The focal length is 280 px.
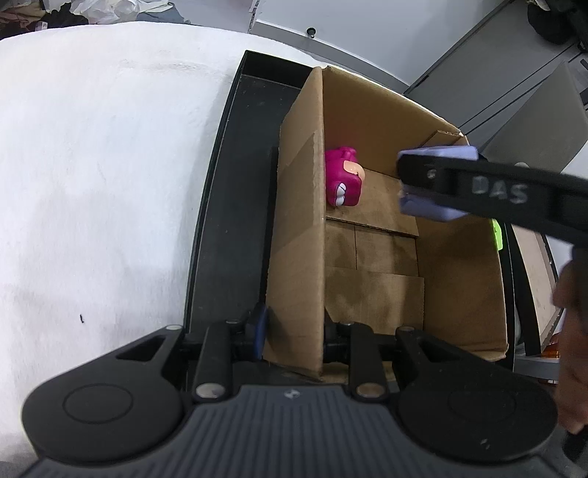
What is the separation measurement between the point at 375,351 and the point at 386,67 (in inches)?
60.58

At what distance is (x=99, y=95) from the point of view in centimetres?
18.7

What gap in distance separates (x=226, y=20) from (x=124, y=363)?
1.46m

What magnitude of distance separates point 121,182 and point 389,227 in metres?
0.23

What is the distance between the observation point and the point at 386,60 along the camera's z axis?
3.669 ft

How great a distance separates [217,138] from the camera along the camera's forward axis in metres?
0.20

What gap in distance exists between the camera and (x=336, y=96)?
0.18 m

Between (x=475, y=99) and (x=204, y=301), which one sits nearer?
(x=204, y=301)

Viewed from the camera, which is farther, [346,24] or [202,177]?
[346,24]

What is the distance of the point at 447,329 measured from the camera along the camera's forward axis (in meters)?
0.19

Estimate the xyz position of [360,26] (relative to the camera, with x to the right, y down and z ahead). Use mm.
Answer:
(327, -1031, 943)

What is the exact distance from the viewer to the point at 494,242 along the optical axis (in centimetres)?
16.0

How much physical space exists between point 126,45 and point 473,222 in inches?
15.89

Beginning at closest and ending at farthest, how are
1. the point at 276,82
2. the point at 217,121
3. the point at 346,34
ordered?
the point at 217,121 → the point at 276,82 → the point at 346,34

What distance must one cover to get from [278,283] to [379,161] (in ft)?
0.55

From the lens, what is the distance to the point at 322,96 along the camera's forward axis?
0.14m

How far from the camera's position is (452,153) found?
0.427 feet

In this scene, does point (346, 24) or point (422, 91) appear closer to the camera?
point (346, 24)

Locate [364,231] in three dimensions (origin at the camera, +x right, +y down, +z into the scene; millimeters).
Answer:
(65, -13, 239)

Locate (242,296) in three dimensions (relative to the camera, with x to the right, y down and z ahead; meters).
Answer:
(-0.034, 0.035, 0.192)

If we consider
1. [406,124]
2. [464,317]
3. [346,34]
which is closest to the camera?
[464,317]

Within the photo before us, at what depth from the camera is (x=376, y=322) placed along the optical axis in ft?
0.66

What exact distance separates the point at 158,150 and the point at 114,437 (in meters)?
0.21
